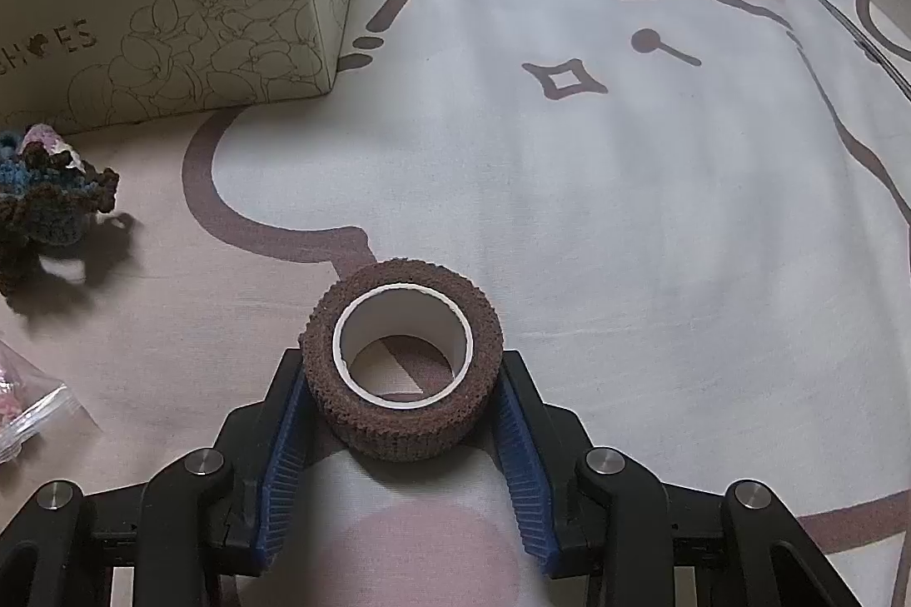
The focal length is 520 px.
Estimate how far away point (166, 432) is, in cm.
11.4
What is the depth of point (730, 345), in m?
0.115
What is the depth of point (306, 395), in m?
0.105
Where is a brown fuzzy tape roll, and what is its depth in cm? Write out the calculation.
Position in the image: (391, 298)
Edges: (309, 319), (488, 397)
Size in pixels = sqrt((488 - 309)**2 + (397 - 319)**2) = 195 px
Physical size ~ 4.2 cm
Depth = focal length * physical size / size in pixels = 520 * 4.2 / 195 = 11.2 cm
